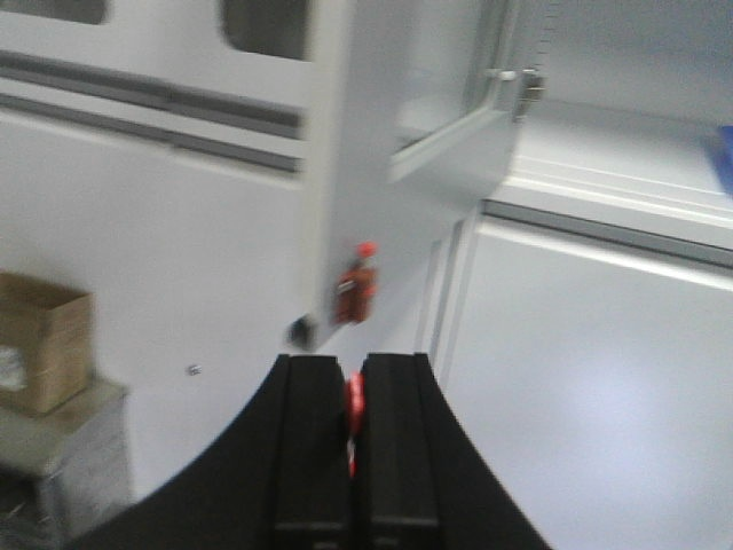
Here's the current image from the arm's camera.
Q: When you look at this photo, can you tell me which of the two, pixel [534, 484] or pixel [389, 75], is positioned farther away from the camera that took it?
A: Of pixel [534, 484] and pixel [389, 75], the more distant from the viewpoint is pixel [534, 484].
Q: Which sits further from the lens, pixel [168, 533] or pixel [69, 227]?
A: As for pixel [69, 227] and pixel [168, 533], the farther away is pixel [69, 227].
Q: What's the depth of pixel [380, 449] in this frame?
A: As far as I can tell, pixel [380, 449] is 8.6 centimetres from the camera.
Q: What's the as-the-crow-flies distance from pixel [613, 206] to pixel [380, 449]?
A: The distance from pixel [613, 206] to pixel [380, 449] is 63.0 centimetres.
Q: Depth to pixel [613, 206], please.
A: The distance between the camera and pixel [613, 206] comes out to 64.1 centimetres.
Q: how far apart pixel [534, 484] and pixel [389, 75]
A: The straight-line distance between pixel [534, 484] and pixel [389, 75] is 71.6 centimetres.
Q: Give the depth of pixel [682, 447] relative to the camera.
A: The range from the camera to pixel [682, 447] is 72.7 centimetres.
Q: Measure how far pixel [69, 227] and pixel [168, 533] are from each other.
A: In the real scene, pixel [69, 227] and pixel [168, 533] are separated by 108.1 centimetres, point to point.
